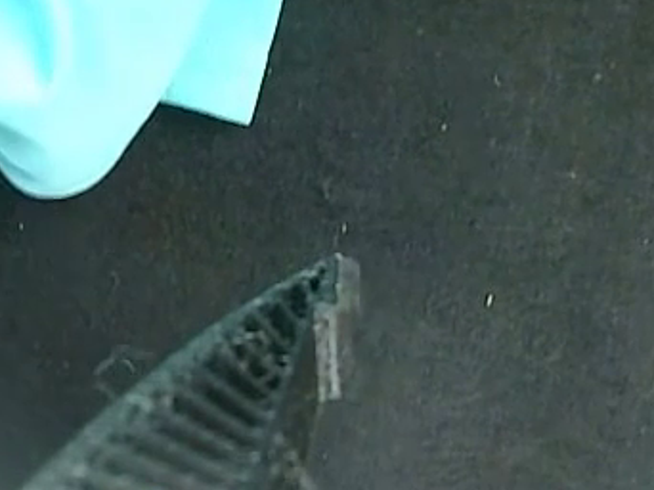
> Say how far the point at x=119, y=98 is from the point at x=398, y=349. [meters] Tell me briefly.
0.104 m or so.
> Give me the range from the camera to the point at x=327, y=83. [meters] Tell me briefly.
Looks like 0.204 m.
> How far from the camera would you say the point at x=463, y=12 is (meters)? Tell me briefly.
Somewhere near 0.195 m.
> What distance separates the point at x=431, y=314 from the point at x=530, y=397 (meters)? Tell me briefly.
Roughly 0.037 m.
> Find the distance between the point at x=364, y=79 and the camera. [meters] Tell me briefly.
Approximately 0.203 m.
